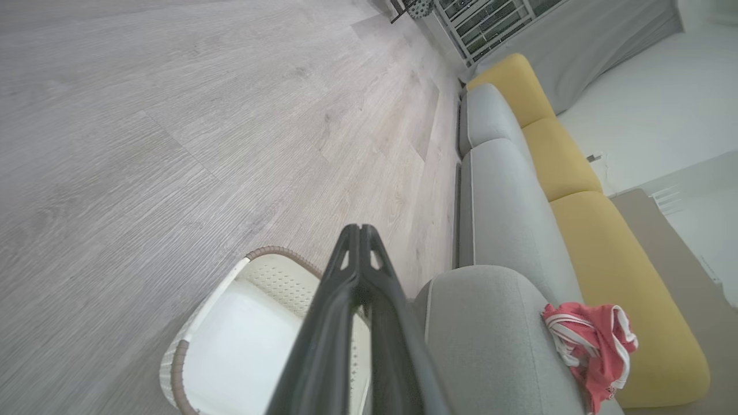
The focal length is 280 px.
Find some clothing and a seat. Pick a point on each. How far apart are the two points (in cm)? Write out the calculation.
Clothing: pixel (593, 346), depth ≈ 51.3 cm
Seat: pixel (490, 339), depth ≈ 56.0 cm
Offset across the image ≈ 18.2 cm
Depth offset = 56.0 - 51.3 = 4.7 cm
Total distance = √(offset across the image² + depth offset²) = √(18.2² + 4.7²) = 18.8 cm
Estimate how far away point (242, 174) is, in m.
0.607
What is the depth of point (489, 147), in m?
1.701
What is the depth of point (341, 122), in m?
0.995
